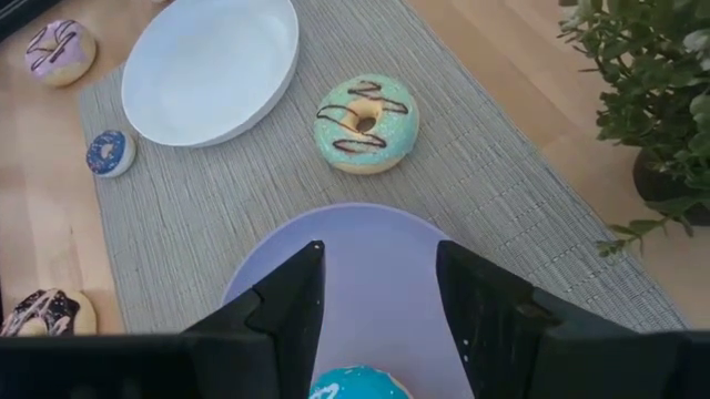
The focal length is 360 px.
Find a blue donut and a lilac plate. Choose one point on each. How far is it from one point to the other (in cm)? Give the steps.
Blue donut: at (107, 151), depth ≈ 35.8 cm
Lilac plate: at (385, 333), depth ≈ 24.9 cm
Offset in the image plane ≈ 30.4 cm
Depth offset = 35.8 - 24.9 = 10.9 cm
Distance = √(offset in the image plane² + depth offset²) = √(30.4² + 10.9²) = 32.3 cm
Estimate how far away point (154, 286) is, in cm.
31.3
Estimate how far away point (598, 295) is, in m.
0.228
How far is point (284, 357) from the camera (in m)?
0.066
